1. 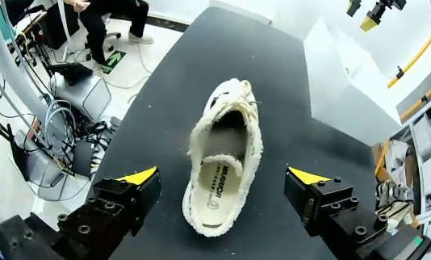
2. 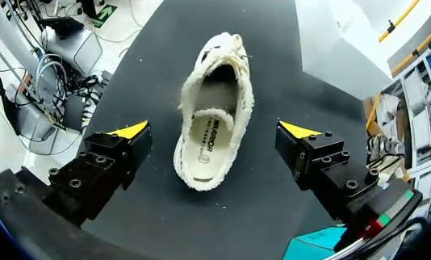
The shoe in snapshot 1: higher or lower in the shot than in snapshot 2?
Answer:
lower
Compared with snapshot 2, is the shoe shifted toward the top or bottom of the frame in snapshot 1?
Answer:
bottom
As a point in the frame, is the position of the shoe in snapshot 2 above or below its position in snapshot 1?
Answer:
above
